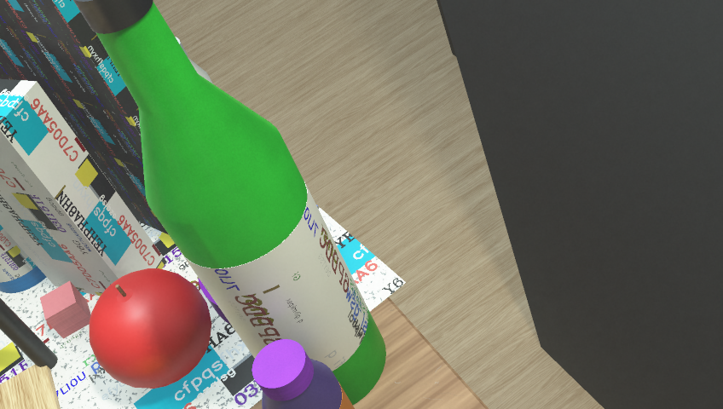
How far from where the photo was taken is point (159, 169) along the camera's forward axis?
17.08 inches

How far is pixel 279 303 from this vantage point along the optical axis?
0.488 meters

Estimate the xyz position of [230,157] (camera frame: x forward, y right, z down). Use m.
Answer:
(0.432, -0.062, -0.022)

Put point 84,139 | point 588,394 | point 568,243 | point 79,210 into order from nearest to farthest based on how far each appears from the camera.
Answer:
point 79,210, point 84,139, point 568,243, point 588,394

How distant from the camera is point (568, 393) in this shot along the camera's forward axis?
1.545 metres

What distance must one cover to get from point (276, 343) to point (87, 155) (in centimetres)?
22.3

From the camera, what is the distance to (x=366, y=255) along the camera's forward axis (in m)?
0.647

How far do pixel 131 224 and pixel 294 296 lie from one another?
224 mm

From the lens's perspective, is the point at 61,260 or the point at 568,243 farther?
the point at 568,243

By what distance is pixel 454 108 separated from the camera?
212.2cm

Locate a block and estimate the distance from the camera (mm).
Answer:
(66, 309), 668 mm

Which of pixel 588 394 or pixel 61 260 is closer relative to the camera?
pixel 61 260

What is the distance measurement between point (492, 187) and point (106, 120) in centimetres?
137.5

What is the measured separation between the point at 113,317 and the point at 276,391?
158mm

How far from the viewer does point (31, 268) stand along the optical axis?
2.374 feet

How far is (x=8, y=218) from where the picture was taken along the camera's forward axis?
0.657m

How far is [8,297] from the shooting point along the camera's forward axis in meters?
0.734

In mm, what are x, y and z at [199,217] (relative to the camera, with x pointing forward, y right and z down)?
(438, -78, 6)
